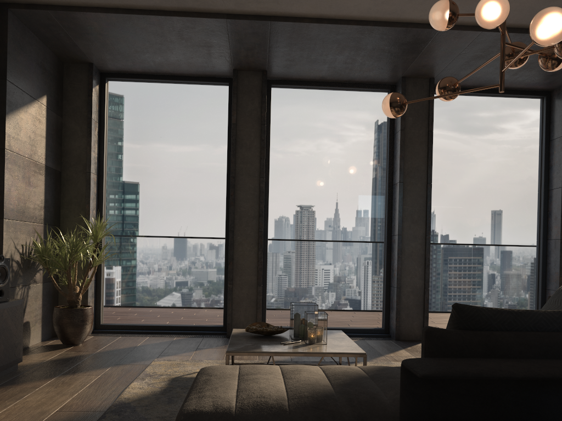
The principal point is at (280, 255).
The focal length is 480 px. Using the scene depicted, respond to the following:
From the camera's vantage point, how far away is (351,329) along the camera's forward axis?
5.75m

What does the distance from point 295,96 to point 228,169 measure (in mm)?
1182

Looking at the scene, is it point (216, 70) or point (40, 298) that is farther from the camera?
point (216, 70)

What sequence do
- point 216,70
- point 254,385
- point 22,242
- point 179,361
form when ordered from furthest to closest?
point 216,70 > point 22,242 > point 179,361 > point 254,385

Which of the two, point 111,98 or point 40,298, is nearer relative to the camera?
point 40,298

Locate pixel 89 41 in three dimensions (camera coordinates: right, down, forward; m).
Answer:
(-1.89, -2.10, 4.77)

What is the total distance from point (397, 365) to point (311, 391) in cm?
228

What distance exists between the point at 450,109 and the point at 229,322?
365cm

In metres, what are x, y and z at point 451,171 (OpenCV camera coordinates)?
(2.06, -1.00, 5.85)

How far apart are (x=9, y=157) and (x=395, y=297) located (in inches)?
162

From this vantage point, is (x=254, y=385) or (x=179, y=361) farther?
(x=179, y=361)

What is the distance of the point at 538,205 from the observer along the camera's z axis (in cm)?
591

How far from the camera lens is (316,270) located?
5771 mm

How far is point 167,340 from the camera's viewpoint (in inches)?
204

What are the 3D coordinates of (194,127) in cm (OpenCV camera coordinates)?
(-101, -150, 568)

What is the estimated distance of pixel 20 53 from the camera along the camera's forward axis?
4.38 meters

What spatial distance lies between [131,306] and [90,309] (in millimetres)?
849

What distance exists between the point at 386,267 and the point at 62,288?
370 cm

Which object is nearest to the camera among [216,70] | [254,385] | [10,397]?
[254,385]

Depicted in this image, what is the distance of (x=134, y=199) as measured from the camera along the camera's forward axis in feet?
18.5

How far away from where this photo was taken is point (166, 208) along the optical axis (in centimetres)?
567

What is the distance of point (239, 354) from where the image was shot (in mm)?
3160

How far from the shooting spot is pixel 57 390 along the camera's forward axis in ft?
10.8
